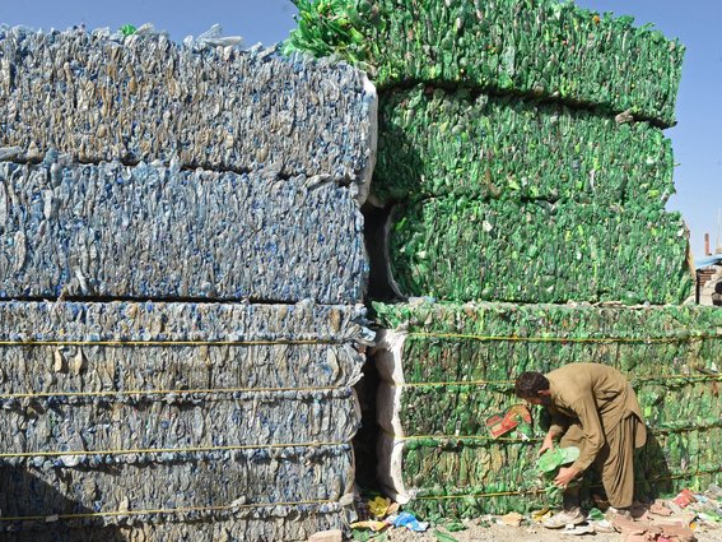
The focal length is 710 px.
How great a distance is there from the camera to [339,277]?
5.05 metres

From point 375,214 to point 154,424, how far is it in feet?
7.95

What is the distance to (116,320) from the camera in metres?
4.58

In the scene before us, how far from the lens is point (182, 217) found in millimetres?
4751

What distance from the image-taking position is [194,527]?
15.5ft

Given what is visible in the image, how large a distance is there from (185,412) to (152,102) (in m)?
2.06

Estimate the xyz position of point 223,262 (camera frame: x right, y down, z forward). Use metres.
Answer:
(-0.93, -0.06, 4.82)

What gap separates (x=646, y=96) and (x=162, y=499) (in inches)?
209

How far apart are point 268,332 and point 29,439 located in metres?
1.61

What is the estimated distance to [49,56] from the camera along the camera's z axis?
4560 millimetres

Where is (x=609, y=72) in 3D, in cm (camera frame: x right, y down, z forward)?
(221, -176, 625)

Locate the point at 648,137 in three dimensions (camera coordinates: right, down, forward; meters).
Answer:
(2.66, -1.24, 6.50)

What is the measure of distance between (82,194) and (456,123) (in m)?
2.90

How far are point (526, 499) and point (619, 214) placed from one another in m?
2.58

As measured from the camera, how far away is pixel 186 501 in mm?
4700

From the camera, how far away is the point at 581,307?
226 inches

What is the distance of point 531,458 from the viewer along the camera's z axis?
18.0ft

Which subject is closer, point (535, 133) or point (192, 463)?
point (192, 463)

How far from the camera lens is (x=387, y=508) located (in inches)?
207

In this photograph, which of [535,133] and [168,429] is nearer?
[168,429]

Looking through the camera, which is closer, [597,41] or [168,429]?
[168,429]
